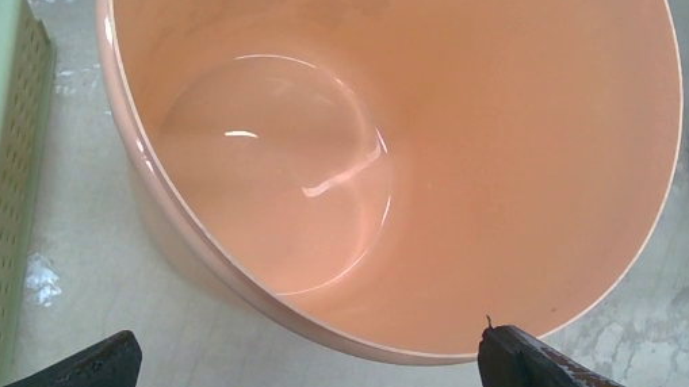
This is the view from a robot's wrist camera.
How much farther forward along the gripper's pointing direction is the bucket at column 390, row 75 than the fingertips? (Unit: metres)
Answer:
0.30 metres
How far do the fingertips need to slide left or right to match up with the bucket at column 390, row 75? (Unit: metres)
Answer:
right: 0.04 metres
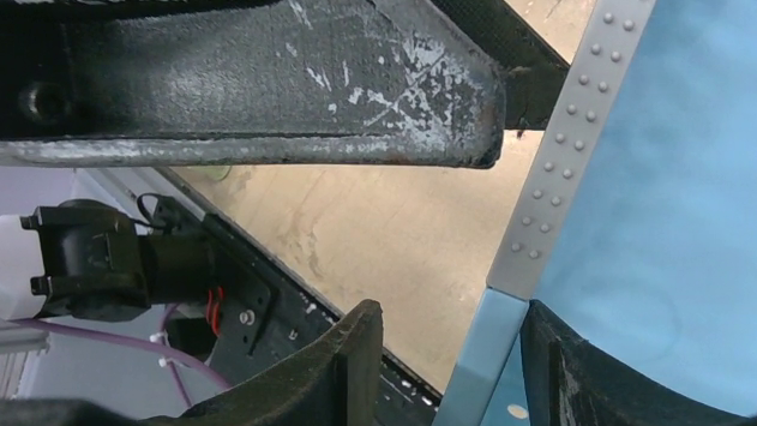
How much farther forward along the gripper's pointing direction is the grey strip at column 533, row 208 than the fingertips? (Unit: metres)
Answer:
0.01 metres
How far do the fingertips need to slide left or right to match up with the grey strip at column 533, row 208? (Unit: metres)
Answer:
right: 0.02 metres
